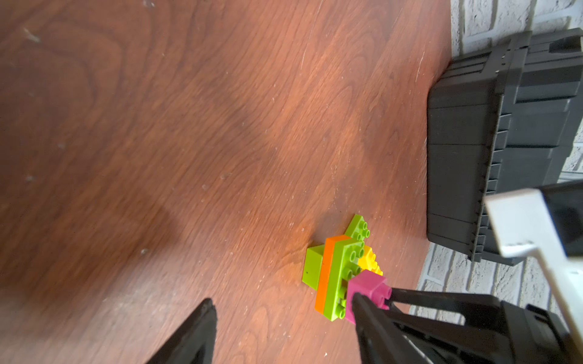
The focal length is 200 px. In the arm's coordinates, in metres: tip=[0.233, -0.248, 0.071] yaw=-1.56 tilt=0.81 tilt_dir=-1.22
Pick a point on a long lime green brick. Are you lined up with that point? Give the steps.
Long lime green brick: pixel (357, 230)
Spot straight below the gripper: (224, 253)
Gap right in the image ≈ 0.160 m
Gap up in the image ≈ -0.031 m (measured in the arm's xy plane; from this camera angle, the point appears above the landing spot)
Image right, in the arm's axes = (cos(yaw), sin(yaw)) = (cos(-1.56), sin(-1.56)) = (0.011, -1.000)
Image up, in the arm's axes = (-sin(yaw), cos(yaw)) = (1.000, 0.011)
Move = gap right × image right + gap up × image up = 0.160 × (0.011, -1.000) + (-0.031) × (1.000, 0.011) = (-0.029, -0.160) m
New position = tip + move = (0.233, -0.248) + (-0.029, -0.160) = (0.204, -0.408) m
Length of the move = √((-0.029)² + (-0.160)²) = 0.163 m
Lined up (within 0.02 m)? 0.163 ≥ 0.02, so no
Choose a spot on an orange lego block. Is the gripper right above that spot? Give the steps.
Orange lego block: pixel (331, 241)
Spot straight below the gripper: (224, 253)
Gap right in the image ≈ 0.088 m
Gap up in the image ≈ -0.015 m (measured in the arm's xy plane; from this camera angle, the point appears above the landing spot)
Image right, in the arm's axes = (cos(yaw), sin(yaw)) = (cos(-1.56), sin(-1.56)) = (0.011, -1.000)
Image up, in the arm's axes = (-sin(yaw), cos(yaw)) = (1.000, 0.011)
Move = gap right × image right + gap up × image up = 0.088 × (0.011, -1.000) + (-0.015) × (1.000, 0.011) = (-0.014, -0.088) m
New position = tip + move = (0.233, -0.248) + (-0.014, -0.088) = (0.219, -0.336) m
Length of the move = √((-0.014)² + (-0.088)²) = 0.089 m
Lined up (within 0.02 m)? 0.089 ≥ 0.02, so no
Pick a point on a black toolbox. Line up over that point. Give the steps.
Black toolbox: pixel (505, 101)
Spot straight below the gripper: (224, 253)
Gap right in the image ≈ 0.387 m
Gap up in the image ≈ 0.118 m
Image right, in the arm's axes = (cos(yaw), sin(yaw)) = (cos(-1.56), sin(-1.56)) = (0.011, -1.000)
Image up, in the arm's axes = (-sin(yaw), cos(yaw)) = (1.000, 0.011)
Move = gap right × image right + gap up × image up = 0.387 × (0.011, -1.000) + 0.118 × (1.000, 0.011) = (0.122, -0.386) m
New position = tip + move = (0.233, -0.248) + (0.122, -0.386) = (0.355, -0.634) m
Length of the move = √(0.122² + (-0.386)²) = 0.405 m
Lined up before the move (within 0.02 m)? 0.405 ≥ 0.02, so no
